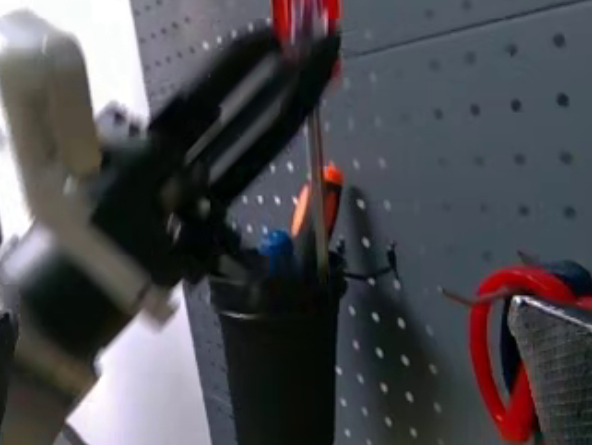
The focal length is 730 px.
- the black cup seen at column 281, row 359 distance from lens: 41 cm
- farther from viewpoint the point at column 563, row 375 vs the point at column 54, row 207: the point at column 54, row 207
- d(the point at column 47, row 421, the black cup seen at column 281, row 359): 20 cm
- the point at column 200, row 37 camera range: 59 cm
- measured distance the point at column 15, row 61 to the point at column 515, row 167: 24 cm
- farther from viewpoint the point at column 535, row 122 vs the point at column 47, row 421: the point at column 535, row 122
